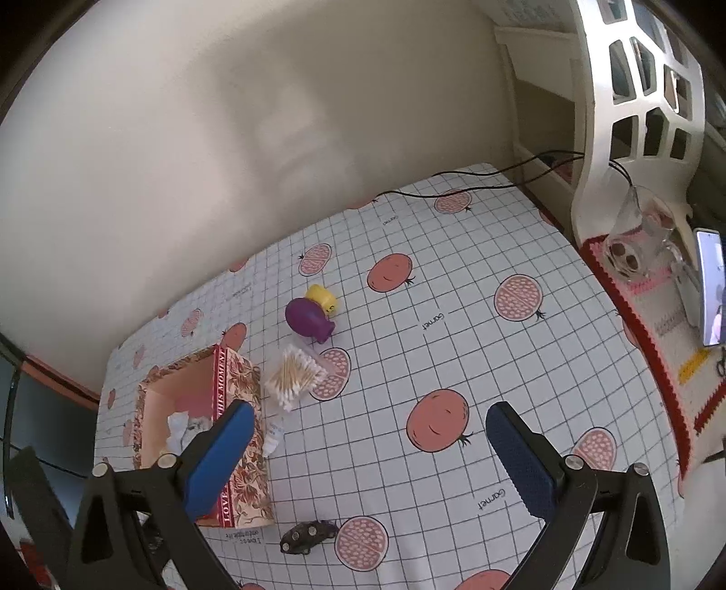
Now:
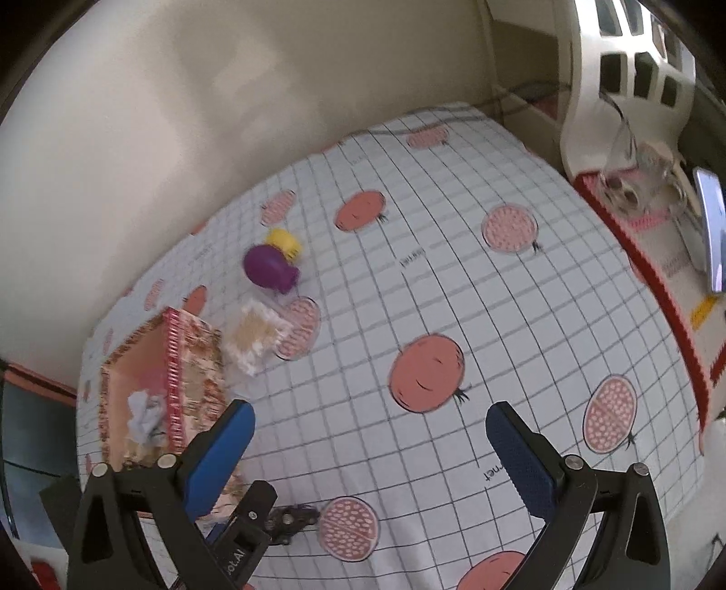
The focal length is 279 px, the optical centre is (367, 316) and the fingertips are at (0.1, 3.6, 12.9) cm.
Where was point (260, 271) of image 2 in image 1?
[301, 322]
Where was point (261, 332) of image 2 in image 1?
[300, 376]
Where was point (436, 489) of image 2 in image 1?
[438, 514]
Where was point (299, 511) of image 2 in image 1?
[322, 526]
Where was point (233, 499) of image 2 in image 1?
[262, 513]
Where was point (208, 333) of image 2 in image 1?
[249, 370]
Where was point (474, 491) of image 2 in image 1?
[469, 517]
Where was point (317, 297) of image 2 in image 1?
[349, 349]
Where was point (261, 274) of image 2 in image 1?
[301, 325]
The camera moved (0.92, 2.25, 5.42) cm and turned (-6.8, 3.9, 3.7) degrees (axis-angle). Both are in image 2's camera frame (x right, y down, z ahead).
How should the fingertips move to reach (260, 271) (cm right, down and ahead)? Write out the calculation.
Match in image 1: (301, 322)
Lens distortion: too large to triangulate
Depth by eye: about 28.5 cm
Right of the camera: about -11.7 cm
Down from the camera: about -5.0 cm
From the fingertips = (right, down, depth) - fingertips = (-11.7, -5.0, 28.5) - (0.1, 3.6, 12.9) = (-11.8, -8.6, 15.6) cm
Would the fingertips close on that exact spot? no
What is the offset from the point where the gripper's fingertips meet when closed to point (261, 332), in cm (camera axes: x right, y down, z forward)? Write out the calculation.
Match in image 1: (300, 376)
Lens distortion: too large to triangulate
Depth by eye: about 27.9 cm
Right of the camera: about -11.2 cm
Down from the camera: about 1.7 cm
From the fingertips = (right, down, depth) - fingertips = (-11.2, 1.7, 27.9) - (0.1, 3.6, 12.9) = (-11.3, -1.9, 15.0) cm
Would the fingertips close on that exact spot? no
